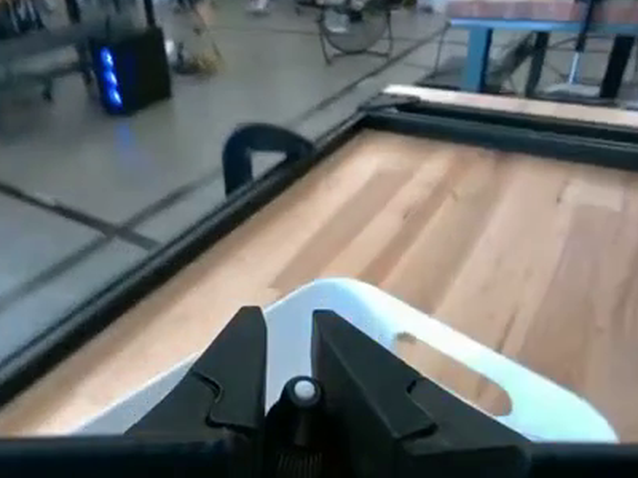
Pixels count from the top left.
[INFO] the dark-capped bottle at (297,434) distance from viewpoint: 8.4 cm
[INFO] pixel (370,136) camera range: 64.0 cm
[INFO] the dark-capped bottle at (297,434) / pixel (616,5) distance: 157.9 cm
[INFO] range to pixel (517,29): 148.7 cm
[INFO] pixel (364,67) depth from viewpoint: 432.0 cm
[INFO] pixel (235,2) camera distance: 600.8 cm
